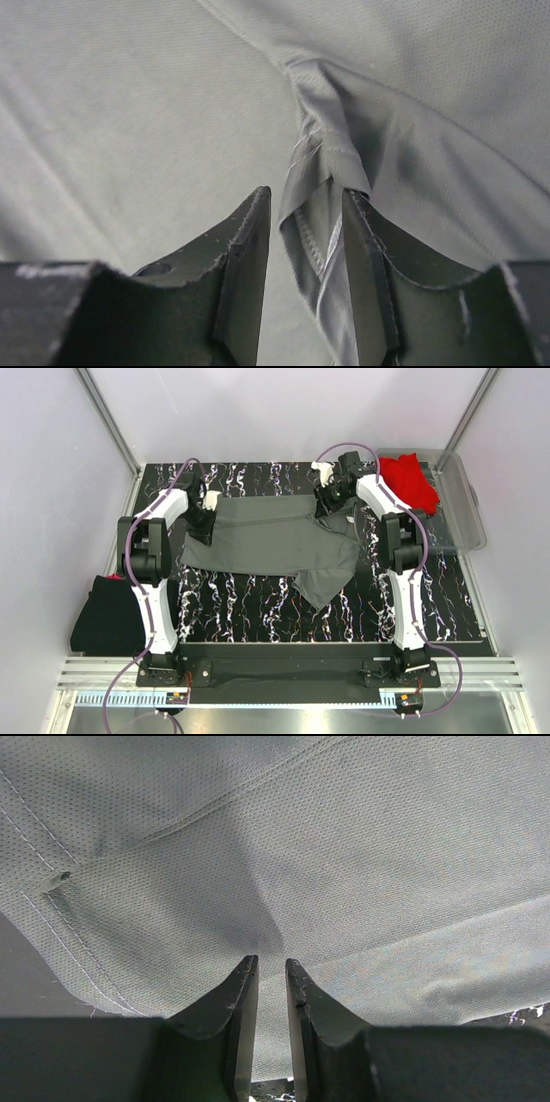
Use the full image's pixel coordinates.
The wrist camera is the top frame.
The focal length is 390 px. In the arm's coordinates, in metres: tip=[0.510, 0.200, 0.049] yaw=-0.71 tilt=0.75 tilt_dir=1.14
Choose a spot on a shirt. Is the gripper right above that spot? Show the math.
Shirt: at (136, 102)
Going straight down, the gripper lands at: (319, 181)
Offset right in the picture: about -0.102 m
Offset up in the picture: about 0.034 m
Picture right, in the arm's axes = (cos(yaw), sin(yaw)) = (cos(-0.71), sin(-0.71)) = (0.758, -0.652)
Picture up, in the arm's axes = (-sin(yaw), cos(yaw)) = (0.652, 0.758)
Move = offset right * picture right + offset up * picture up = -0.102 * (0.758, -0.652) + 0.034 * (0.652, 0.758) = (-0.055, 0.092) m
Target = tip + move = (0.510, 0.200) + (-0.055, 0.092) = (0.455, 0.292) m
Length of the move = sqrt((-0.055)^2 + 0.092^2) = 0.107 m
Lined up (within 0.02 m)? 0.107 >= 0.02, so no
